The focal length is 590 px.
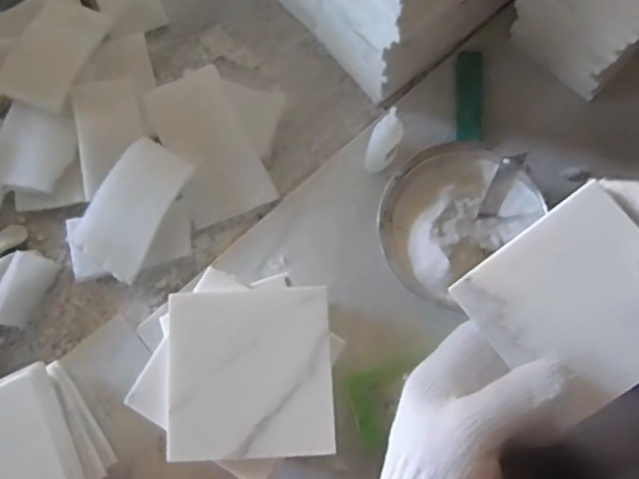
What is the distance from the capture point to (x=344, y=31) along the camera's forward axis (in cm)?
53.7

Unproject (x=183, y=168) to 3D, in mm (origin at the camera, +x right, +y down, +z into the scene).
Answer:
(-130, -68, 563)

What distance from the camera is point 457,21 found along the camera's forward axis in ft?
1.817

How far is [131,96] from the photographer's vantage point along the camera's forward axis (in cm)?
58.4

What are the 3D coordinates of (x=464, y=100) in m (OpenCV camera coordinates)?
(0.141, -0.136, 0.574)

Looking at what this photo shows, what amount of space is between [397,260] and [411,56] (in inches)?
7.47

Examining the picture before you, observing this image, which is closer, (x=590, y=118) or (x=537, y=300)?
(x=537, y=300)

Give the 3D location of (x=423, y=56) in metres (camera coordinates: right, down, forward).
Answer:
(0.099, -0.174, 0.561)

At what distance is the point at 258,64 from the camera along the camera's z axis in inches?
24.23

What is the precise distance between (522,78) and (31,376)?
0.517 meters

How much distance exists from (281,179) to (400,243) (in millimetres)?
141

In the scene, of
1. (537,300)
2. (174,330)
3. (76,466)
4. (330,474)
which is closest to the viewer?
(537,300)

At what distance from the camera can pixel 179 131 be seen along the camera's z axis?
22.17 inches

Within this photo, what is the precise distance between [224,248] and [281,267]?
0.062 meters

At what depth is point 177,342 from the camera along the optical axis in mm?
364

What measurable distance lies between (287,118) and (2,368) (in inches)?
14.07

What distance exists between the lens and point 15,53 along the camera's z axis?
56.9 centimetres

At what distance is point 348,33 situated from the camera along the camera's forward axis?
1.752ft

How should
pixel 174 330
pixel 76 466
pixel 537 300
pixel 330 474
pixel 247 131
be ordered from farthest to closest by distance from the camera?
pixel 247 131 → pixel 330 474 → pixel 76 466 → pixel 174 330 → pixel 537 300

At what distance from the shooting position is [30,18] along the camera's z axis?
58.9 cm

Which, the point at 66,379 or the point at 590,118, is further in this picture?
the point at 590,118

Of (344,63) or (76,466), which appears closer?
(76,466)

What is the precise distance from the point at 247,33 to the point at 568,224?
1.397 feet
